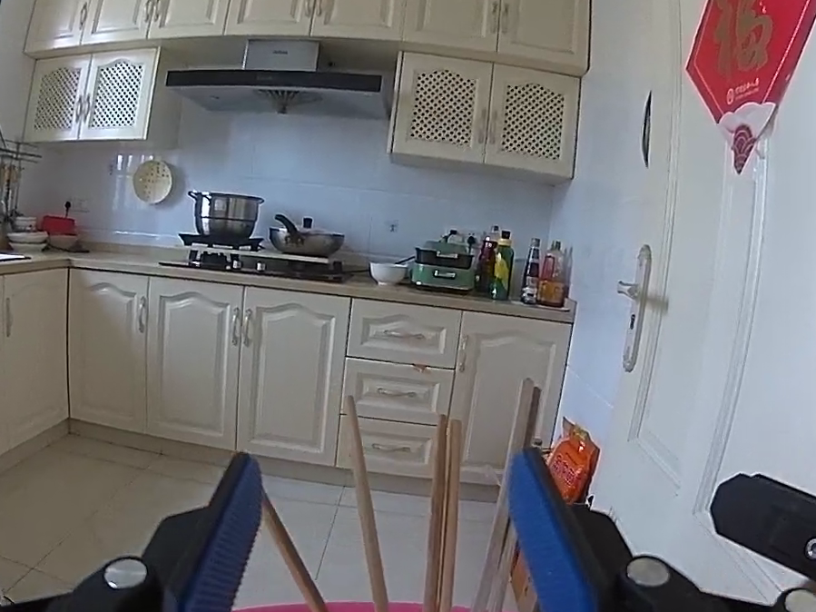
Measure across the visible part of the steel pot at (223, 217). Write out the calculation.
Actual size ≈ 26.7 cm
Edges: (194, 216), (257, 220)
Size in the image = √((257 − 194)² + (220 − 216)²) = 63 px
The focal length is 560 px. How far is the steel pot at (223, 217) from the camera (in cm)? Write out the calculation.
Depth = focal length × actual size ÷ size in the image = 560 × 26.7 ÷ 63 = 237.3 cm
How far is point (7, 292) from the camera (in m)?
1.672
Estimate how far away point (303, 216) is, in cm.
246.1
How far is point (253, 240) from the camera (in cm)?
236.1
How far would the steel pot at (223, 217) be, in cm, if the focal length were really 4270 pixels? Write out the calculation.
Depth = focal length × actual size ÷ size in the image = 4270 × 26.7 ÷ 63 = 1809.7 cm
